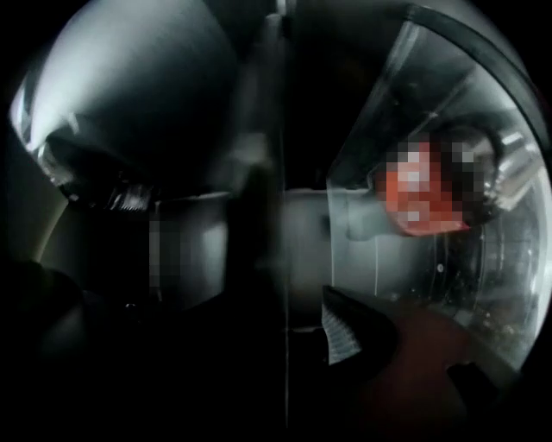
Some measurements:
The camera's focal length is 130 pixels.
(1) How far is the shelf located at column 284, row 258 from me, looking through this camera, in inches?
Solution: 9.5 in
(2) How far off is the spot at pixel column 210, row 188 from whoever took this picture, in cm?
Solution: 25.7 cm
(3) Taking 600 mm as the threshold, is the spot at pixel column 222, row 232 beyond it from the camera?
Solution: No
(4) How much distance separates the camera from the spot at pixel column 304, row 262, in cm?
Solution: 23.8 cm
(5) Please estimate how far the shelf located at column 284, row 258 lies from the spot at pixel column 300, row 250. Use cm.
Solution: 3.4 cm
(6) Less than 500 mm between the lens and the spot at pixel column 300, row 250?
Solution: Yes
